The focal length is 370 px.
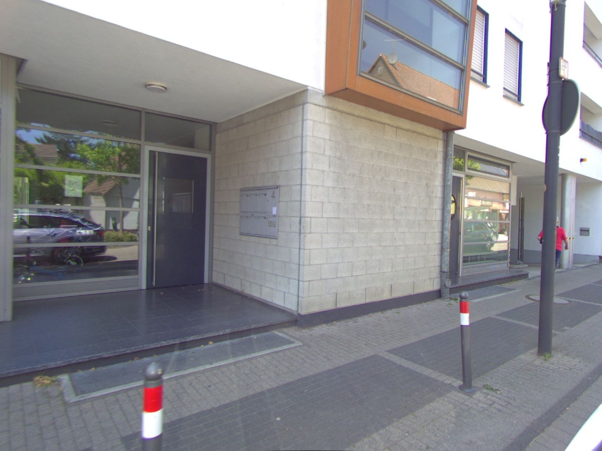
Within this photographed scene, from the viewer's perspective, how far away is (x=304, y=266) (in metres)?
4.81

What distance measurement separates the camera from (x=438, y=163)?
658 cm

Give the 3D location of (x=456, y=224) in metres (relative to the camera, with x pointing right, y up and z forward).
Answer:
(3.44, 0.03, 8.19)

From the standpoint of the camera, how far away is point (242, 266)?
607 centimetres

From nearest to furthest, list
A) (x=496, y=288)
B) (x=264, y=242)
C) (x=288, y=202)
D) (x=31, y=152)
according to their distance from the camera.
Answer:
(x=288, y=202) → (x=264, y=242) → (x=496, y=288) → (x=31, y=152)

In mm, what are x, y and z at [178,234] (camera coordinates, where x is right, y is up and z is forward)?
(-2095, -151, 6484)

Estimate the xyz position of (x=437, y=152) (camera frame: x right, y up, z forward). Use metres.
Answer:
(2.41, 1.24, 6.51)

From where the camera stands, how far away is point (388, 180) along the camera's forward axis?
18.8 feet

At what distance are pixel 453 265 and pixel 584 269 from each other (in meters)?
6.26

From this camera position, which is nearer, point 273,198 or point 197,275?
point 273,198

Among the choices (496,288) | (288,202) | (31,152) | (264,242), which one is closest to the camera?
(288,202)

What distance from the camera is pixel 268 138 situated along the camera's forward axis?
5.49 m

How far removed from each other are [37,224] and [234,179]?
842 cm

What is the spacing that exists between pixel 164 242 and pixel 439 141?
199 inches

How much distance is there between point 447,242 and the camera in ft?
26.2

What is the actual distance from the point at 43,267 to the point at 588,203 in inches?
687

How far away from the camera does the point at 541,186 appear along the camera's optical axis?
15.6m

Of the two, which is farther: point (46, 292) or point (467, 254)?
point (467, 254)

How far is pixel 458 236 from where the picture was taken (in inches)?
325

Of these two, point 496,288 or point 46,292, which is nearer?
point 46,292

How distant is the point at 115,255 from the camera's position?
593cm

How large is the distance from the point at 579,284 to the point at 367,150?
275 inches

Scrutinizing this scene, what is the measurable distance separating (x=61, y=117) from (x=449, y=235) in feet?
23.9
